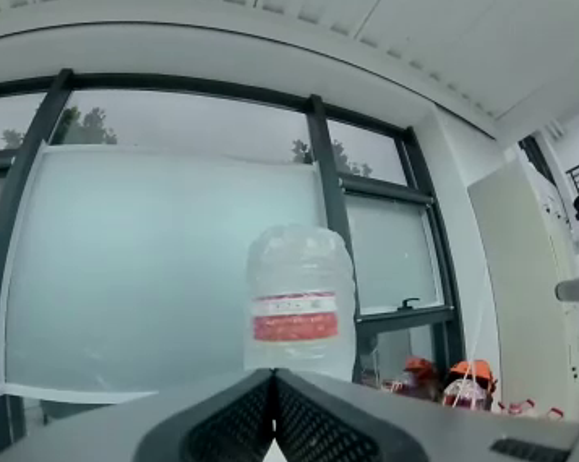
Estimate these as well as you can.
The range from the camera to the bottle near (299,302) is 50.1 centimetres.
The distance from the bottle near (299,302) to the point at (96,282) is 93.7 centimetres.
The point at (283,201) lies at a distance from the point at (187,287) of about 66.9 centimetres.
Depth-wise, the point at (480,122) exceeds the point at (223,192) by 82.4 centimetres.
